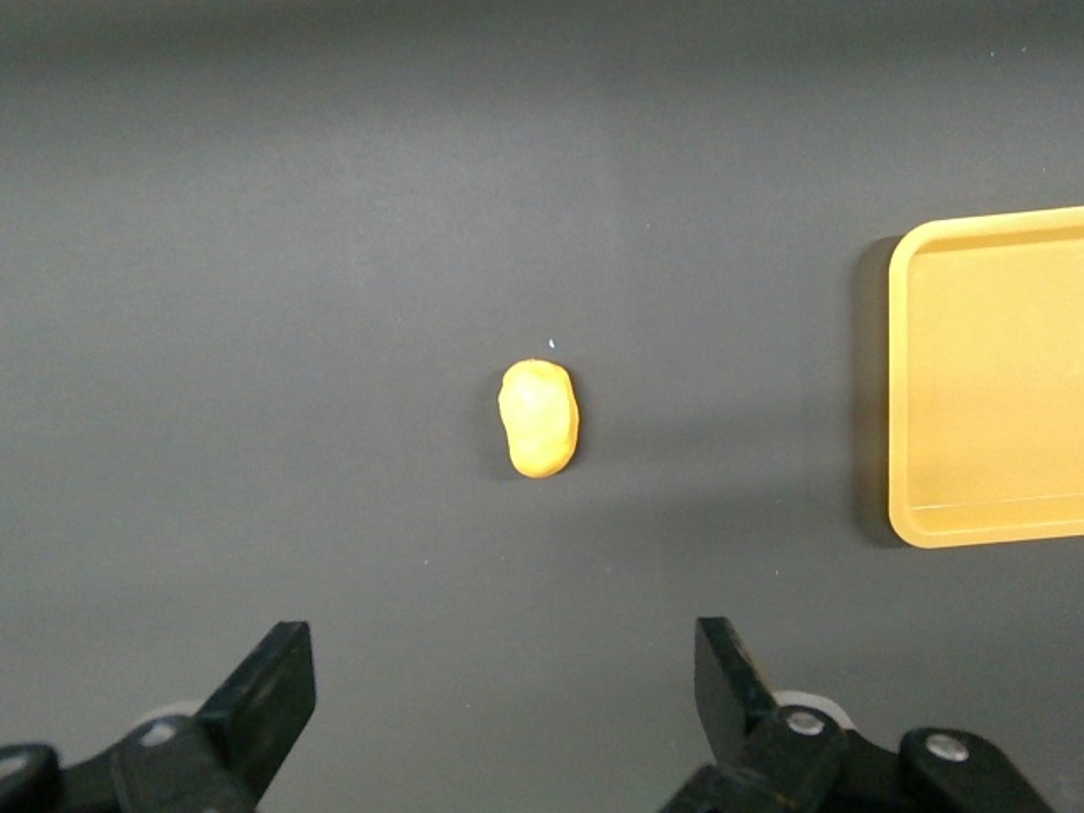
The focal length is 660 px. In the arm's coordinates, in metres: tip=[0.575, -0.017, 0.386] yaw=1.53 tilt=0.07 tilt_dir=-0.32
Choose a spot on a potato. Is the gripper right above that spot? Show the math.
Potato: at (537, 419)
Going straight down, the gripper lands at: (542, 426)
Offset right in the image ≈ -0.004 m
Offset up in the image ≈ 0.005 m
Image right, in the arm's axes = (cos(yaw), sin(yaw)) = (cos(1.53), sin(1.53)) = (0.041, 0.999)
Image up, in the arm's axes = (-sin(yaw), cos(yaw)) = (-0.999, 0.041)
Move = offset right · image right + offset up · image up = -0.004 · (0.041, 0.999) + 0.005 · (-0.999, 0.041) = (-0.005, -0.004) m
Goal = tip + move = (0.575, -0.017) + (-0.005, -0.004) = (0.570, -0.021) m
Distance to move = √((-0.005)² + (-0.004)²) = 0.006 m
Lined up (within 0.02 m)? 0.006 < 0.02, so yes
